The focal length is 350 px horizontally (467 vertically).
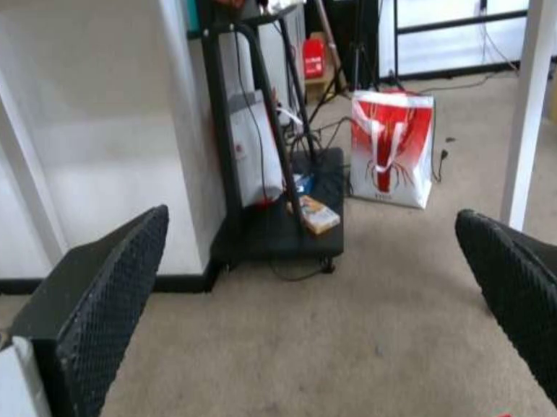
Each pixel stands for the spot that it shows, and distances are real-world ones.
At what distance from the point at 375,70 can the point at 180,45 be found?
2013 mm

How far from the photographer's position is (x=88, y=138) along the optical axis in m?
0.929

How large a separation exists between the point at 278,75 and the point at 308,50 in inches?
34.04

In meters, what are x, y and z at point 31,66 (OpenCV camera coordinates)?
(-0.629, -0.273, 0.882)

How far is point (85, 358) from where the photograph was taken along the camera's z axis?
0.071 meters

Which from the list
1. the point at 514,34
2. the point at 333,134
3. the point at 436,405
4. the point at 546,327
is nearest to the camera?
the point at 546,327

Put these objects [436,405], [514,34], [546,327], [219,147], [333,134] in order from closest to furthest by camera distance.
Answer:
1. [546,327]
2. [436,405]
3. [219,147]
4. [333,134]
5. [514,34]

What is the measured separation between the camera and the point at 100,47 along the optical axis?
84.0 centimetres

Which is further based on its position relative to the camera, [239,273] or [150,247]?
[239,273]

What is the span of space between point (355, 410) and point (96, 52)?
0.850m

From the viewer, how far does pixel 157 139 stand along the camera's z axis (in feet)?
2.958

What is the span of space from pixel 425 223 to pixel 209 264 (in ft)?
2.326

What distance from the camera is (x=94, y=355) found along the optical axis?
74 millimetres

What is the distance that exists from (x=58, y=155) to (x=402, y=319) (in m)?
0.972

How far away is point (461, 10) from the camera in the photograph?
7.974 feet

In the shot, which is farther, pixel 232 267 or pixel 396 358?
pixel 232 267

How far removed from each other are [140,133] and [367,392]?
2.342 feet

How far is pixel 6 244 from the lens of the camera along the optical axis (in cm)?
110.7

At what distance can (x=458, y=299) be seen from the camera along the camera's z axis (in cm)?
88.4

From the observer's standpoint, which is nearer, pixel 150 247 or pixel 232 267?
pixel 150 247

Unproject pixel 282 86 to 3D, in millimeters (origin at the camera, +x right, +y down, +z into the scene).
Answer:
(19, -422, 1608)

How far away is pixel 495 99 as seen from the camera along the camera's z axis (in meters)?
2.082

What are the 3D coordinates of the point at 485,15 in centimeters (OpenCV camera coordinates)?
(145.5, -101.8, 241.6)
